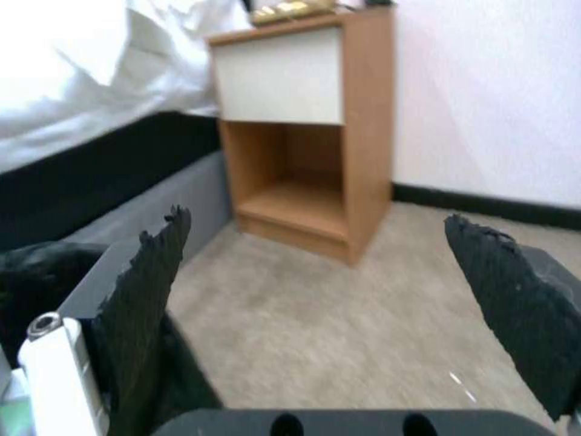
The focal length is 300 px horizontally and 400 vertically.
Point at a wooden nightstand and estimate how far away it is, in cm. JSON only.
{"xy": [302, 138], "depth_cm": 107.7}
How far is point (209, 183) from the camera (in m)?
0.911
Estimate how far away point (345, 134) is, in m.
0.637
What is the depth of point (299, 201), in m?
0.901
